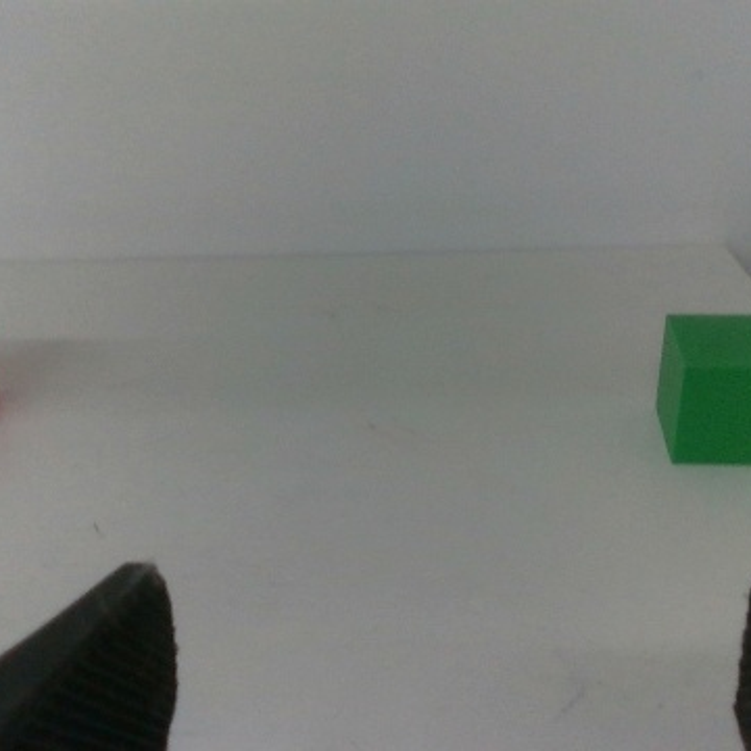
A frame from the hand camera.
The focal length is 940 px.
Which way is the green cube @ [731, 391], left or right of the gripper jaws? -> Right.
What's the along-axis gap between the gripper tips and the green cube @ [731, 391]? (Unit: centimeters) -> About 27.5 cm.
